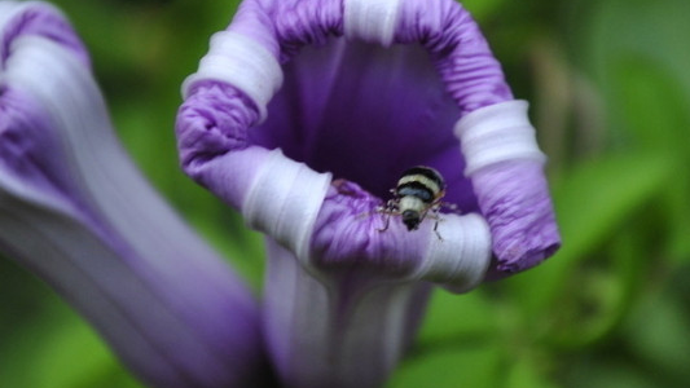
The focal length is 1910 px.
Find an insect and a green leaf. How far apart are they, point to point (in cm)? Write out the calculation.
Insect: pixel (416, 198), depth ≈ 16.1 cm
Green leaf: pixel (592, 216), depth ≈ 22.0 cm
Offset across the image ≈ 2.1 cm
Depth offset = 22.0 - 16.1 = 5.9 cm
Straight-line distance = sqrt(offset across the image^2 + depth offset^2) = sqrt(2.1^2 + 5.9^2) = 6.3 cm
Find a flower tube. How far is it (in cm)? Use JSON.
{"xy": [343, 158], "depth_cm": 18.0}
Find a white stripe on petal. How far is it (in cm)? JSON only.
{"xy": [240, 69], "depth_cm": 16.6}
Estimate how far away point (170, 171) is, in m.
0.253
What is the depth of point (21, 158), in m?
0.175
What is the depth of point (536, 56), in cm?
27.1
